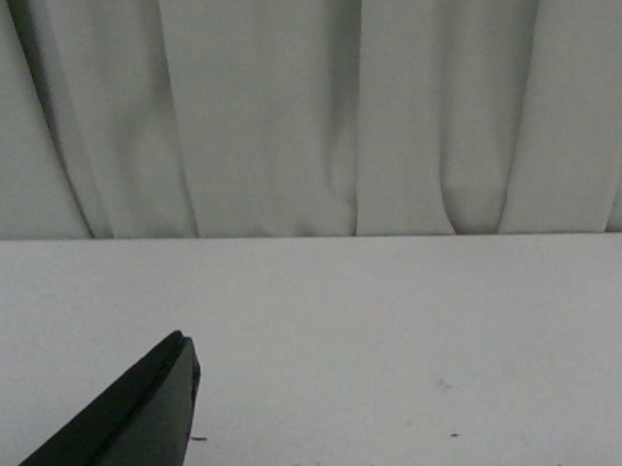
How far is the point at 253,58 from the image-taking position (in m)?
0.468

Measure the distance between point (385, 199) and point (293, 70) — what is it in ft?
0.476

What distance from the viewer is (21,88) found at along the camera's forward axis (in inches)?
20.35

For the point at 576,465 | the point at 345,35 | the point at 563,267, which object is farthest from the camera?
the point at 563,267

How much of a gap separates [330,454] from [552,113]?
0.294 m

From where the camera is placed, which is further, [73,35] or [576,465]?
[73,35]

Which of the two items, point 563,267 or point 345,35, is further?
point 563,267

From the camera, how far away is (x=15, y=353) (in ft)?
1.643

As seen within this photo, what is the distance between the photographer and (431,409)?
420 millimetres

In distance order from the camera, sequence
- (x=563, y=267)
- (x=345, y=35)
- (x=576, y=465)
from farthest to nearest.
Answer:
(x=563, y=267)
(x=345, y=35)
(x=576, y=465)

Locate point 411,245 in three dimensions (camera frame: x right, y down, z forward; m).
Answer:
(0.093, 0.011, 0.579)

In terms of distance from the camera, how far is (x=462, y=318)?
0.491 m

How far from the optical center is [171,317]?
52.2cm

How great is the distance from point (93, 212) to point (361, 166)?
26.3 centimetres

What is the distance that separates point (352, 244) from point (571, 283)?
19.6 centimetres

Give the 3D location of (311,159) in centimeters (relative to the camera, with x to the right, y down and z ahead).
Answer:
(0.1, -6.2, 53.3)

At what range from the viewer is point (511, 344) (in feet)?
1.518

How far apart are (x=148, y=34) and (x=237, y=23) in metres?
0.078

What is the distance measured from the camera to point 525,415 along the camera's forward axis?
0.408 m

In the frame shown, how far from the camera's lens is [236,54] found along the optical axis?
1.530 ft

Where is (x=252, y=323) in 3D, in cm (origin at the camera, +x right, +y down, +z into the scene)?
(-4.5, 7.0, 50.8)

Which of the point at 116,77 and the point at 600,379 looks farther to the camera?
the point at 116,77

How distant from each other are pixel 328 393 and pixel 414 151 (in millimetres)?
201
